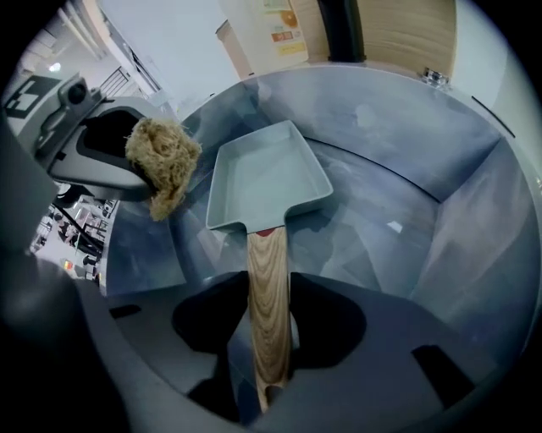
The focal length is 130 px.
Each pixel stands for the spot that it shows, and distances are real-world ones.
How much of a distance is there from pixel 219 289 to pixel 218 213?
142 mm

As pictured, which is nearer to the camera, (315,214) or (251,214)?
(315,214)

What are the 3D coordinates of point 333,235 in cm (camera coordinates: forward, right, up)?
(14.1, 7.3, -2.7)

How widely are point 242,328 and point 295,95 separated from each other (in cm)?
33.8

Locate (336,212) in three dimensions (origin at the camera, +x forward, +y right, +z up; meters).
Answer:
(0.152, 0.083, 0.000)

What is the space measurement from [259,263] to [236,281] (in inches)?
1.31

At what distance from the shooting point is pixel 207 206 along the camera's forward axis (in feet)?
0.750

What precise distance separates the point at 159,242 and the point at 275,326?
0.235 m

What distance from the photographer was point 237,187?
225 mm

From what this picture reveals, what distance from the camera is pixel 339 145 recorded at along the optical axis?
0.191 m

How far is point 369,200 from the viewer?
0.145m

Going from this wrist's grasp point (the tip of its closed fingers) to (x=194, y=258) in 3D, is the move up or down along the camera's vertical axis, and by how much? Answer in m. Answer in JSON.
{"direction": "down", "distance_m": 0.021}

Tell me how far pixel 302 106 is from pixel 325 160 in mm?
100

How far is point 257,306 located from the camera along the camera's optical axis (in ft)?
0.274

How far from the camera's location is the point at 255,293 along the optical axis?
0.294 ft

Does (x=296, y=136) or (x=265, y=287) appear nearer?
(x=265, y=287)

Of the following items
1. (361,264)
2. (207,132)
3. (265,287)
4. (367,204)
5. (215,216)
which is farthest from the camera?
(207,132)

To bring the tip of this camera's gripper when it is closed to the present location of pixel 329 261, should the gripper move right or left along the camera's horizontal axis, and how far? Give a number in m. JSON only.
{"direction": "right", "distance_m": 0.072}

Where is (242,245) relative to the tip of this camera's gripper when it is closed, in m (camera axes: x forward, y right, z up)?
(0.063, -0.032, 0.008)

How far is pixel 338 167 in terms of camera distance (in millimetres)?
184

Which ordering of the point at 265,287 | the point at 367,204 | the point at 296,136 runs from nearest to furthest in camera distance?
1. the point at 265,287
2. the point at 367,204
3. the point at 296,136

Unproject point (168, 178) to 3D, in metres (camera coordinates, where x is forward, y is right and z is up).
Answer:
(0.064, -0.062, 0.021)

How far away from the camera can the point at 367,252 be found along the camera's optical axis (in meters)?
0.119

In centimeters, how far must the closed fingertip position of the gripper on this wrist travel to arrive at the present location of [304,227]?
7.7

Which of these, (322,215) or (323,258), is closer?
(323,258)

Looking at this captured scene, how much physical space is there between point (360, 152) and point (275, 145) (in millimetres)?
162

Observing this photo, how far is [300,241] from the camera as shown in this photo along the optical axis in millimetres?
150
